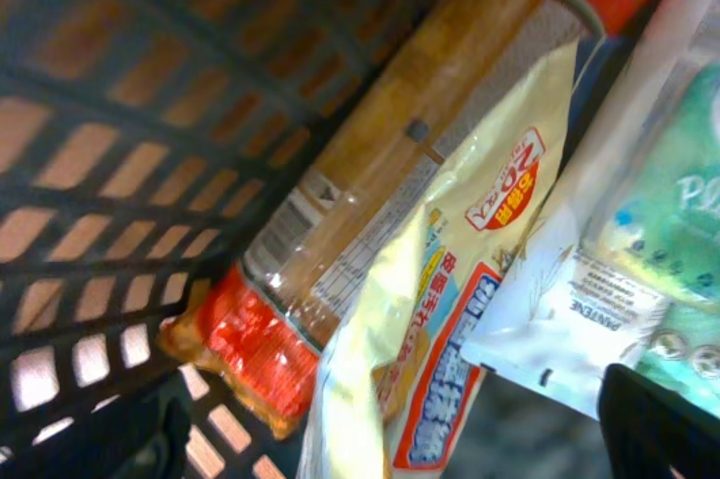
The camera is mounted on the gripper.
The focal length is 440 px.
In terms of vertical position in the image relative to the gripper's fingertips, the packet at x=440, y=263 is further up.
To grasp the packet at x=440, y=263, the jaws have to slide right.
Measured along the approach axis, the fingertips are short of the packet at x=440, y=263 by 2.7 inches.
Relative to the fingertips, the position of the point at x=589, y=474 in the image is lower.
